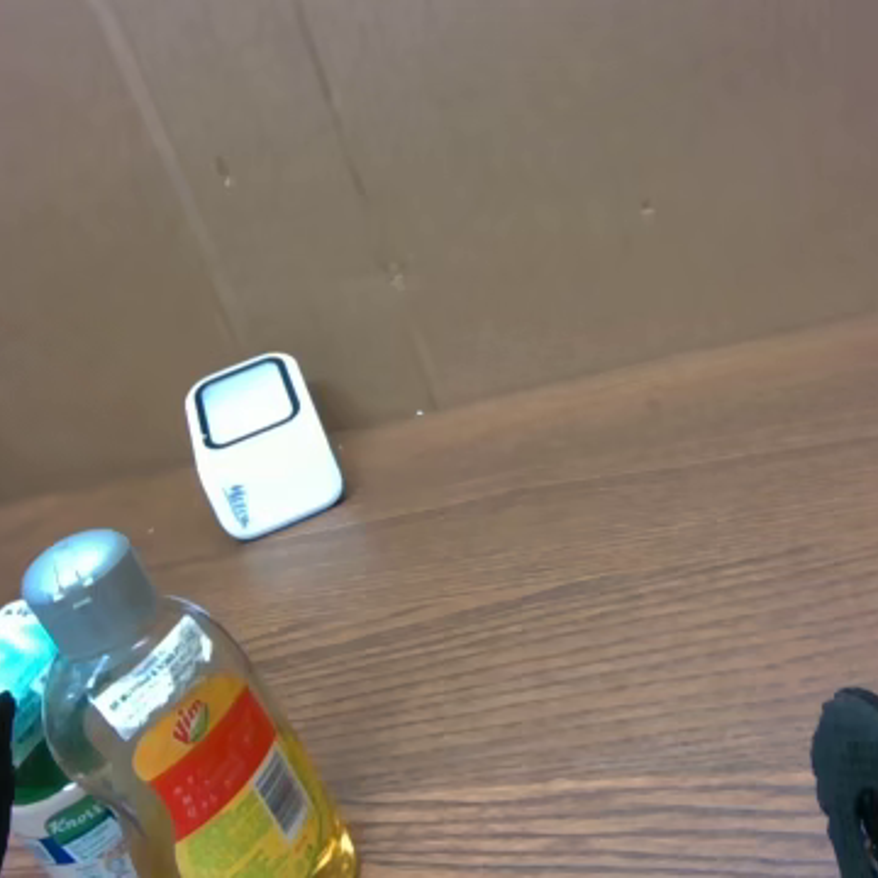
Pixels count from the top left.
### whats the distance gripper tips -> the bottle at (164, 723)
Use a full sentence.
The bottle at (164, 723) is located 15.9 centimeters from the end effector's fingertips.

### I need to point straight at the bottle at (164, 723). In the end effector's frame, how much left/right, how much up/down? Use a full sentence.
The sideways and vertical offset from the gripper's axis to the bottle at (164, 723) is 7.8 centimeters left and 9.7 centimeters down.

